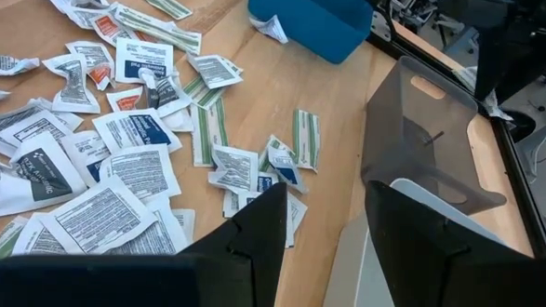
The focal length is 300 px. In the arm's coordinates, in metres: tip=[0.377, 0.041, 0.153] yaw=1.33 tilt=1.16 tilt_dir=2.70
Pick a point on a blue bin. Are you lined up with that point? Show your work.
Blue bin: at (325, 15)
Going straight down, the gripper lands at: (218, 304)
Offset right in the image ≈ 0.063 m
Offset up in the image ≈ 0.356 m
Image right, in the arm's axes = (cos(yaw), sin(yaw)) = (cos(1.33), sin(1.33)) = (0.238, 0.971)
Image up, in the arm's axes = (-sin(yaw), cos(yaw)) = (-0.971, 0.238)
Move = offset right * image right + offset up * image up = 0.063 * (0.238, 0.971) + 0.356 * (-0.971, 0.238) = (-0.331, 0.146) m
New position = tip + move = (0.377, 0.041) + (-0.331, 0.146) = (0.046, 0.187) m
Length of the move = sqrt((-0.331)^2 + 0.146^2) = 0.362 m
Lined up (within 0.02 m)? 0.362 >= 0.02, so no
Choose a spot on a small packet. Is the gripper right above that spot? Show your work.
Small packet: at (99, 60)
Going straight down, the gripper lands at: (218, 304)
Offset right in the image ≈ -0.152 m
Offset up in the image ≈ 0.184 m
Image right, in the arm's axes = (cos(yaw), sin(yaw)) = (cos(1.33), sin(1.33)) = (0.238, 0.971)
Image up, in the arm's axes = (-sin(yaw), cos(yaw)) = (-0.971, 0.238)
Move = offset right * image right + offset up * image up = -0.152 * (0.238, 0.971) + 0.184 * (-0.971, 0.238) = (-0.215, -0.104) m
New position = tip + move = (0.377, 0.041) + (-0.215, -0.104) = (0.162, -0.063) m
Length of the move = sqrt((-0.215)^2 + (-0.104)^2) = 0.239 m
Lined up (within 0.02 m)? 0.239 >= 0.02, so no
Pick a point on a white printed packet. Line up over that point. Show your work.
White printed packet: at (46, 184)
Going straight down, the gripper lands at: (218, 304)
Offset right in the image ≈ -0.131 m
Offset up in the image ≈ 0.053 m
Image right, in the arm's axes = (cos(yaw), sin(yaw)) = (cos(1.33), sin(1.33)) = (0.238, 0.971)
Image up, in the arm's axes = (-sin(yaw), cos(yaw)) = (-0.971, 0.238)
Move = offset right * image right + offset up * image up = -0.131 * (0.238, 0.971) + 0.053 * (-0.971, 0.238) = (-0.083, -0.115) m
New position = tip + move = (0.377, 0.041) + (-0.083, -0.115) = (0.294, -0.074) m
Length of the move = sqrt((-0.083)^2 + (-0.115)^2) = 0.142 m
Already lined up (within 0.02 m)? 0.142 >= 0.02, so no
